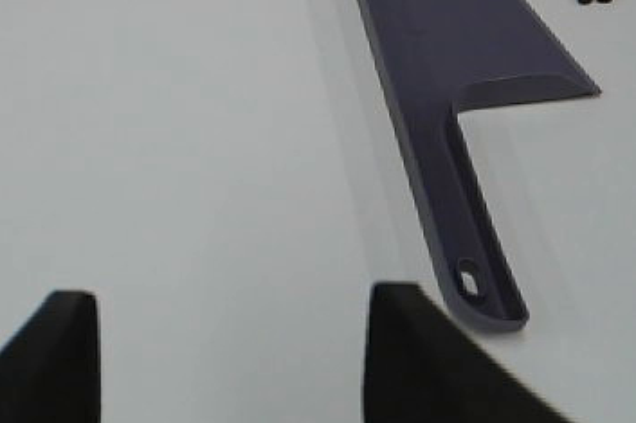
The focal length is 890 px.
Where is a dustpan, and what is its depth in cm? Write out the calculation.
Location: (445, 13)
Opposite edges: (391, 122), (581, 67)
Size in pixels = sqrt((581 - 391)^2 + (122 - 67)^2) = 198 px
Physical size: about 11.3 cm
Distance = focal length * physical size / size in pixels = 890 * 11.3 / 198 = 50.8 cm
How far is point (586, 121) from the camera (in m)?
0.462
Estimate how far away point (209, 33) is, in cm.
52.5
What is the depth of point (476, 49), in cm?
50.7
